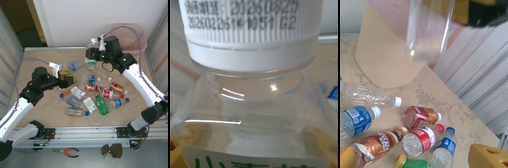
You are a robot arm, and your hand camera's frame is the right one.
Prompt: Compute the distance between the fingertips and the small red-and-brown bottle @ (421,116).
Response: 368 millimetres

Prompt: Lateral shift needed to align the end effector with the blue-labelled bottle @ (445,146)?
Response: right: 99 millimetres

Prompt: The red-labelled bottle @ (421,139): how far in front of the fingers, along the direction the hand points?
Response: 233 millimetres

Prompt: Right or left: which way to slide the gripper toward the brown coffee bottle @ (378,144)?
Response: left

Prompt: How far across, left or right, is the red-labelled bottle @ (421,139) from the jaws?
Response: right: 27 millimetres

